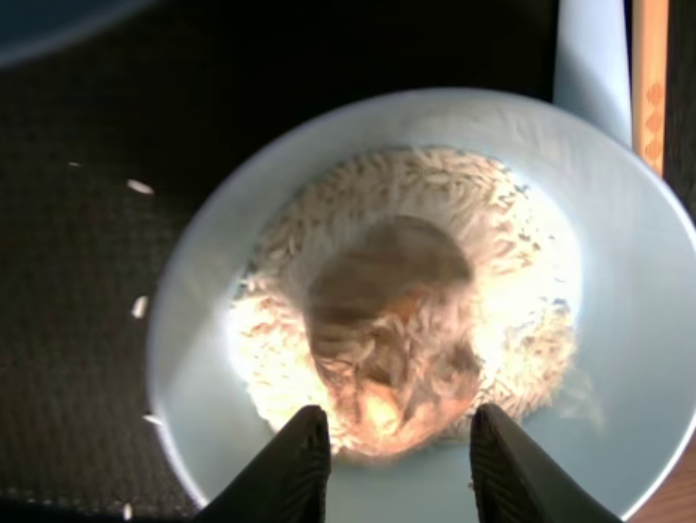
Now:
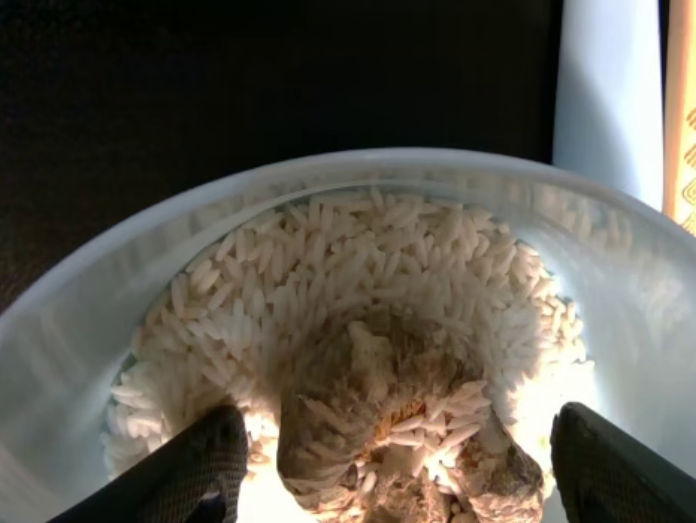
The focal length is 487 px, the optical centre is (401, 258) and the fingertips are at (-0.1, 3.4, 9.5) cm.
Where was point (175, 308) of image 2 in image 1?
[273, 240]
